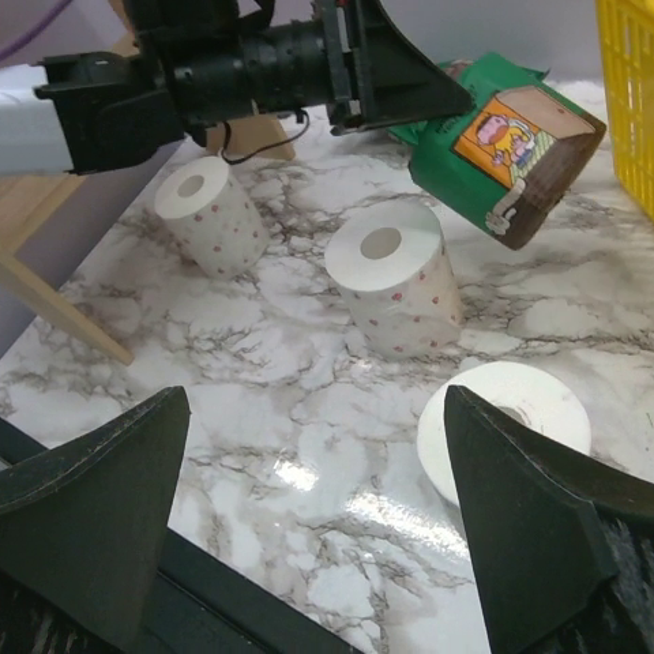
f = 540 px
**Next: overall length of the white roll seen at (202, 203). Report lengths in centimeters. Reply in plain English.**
The actual length of the white roll seen at (202, 203) is close to 15.1 centimeters.

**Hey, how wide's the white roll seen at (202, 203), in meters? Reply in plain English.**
To fit around the white roll seen at (202, 203), the fingers should spread 0.099 meters.

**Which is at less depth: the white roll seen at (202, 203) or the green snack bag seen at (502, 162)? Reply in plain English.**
Looking at the white roll seen at (202, 203) and the green snack bag seen at (502, 162), what sits nearer the lens is the green snack bag.

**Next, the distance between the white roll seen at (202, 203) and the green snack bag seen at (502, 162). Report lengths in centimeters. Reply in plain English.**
From the white roll seen at (202, 203) to the green snack bag seen at (502, 162) it is 36.8 centimeters.

